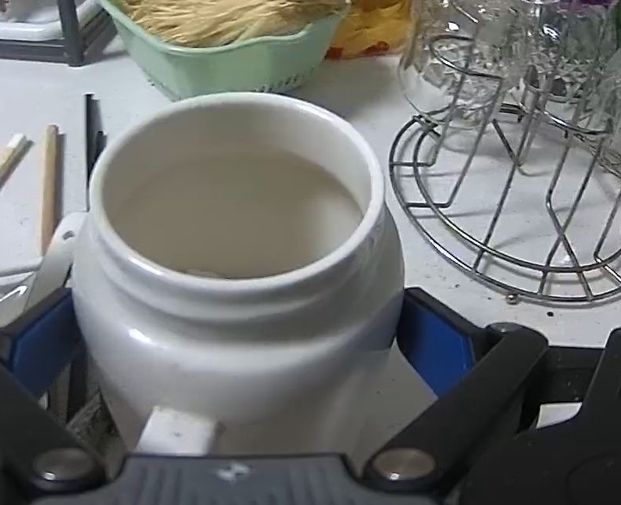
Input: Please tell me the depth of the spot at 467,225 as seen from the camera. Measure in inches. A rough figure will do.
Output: 12 inches.
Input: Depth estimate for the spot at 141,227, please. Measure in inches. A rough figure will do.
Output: 5 inches.
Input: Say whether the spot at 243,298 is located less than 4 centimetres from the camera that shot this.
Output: No.
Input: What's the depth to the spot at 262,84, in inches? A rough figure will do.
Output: 13 inches.
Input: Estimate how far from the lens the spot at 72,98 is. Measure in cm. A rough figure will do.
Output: 36 centimetres.
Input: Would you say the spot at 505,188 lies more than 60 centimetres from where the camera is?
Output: No.
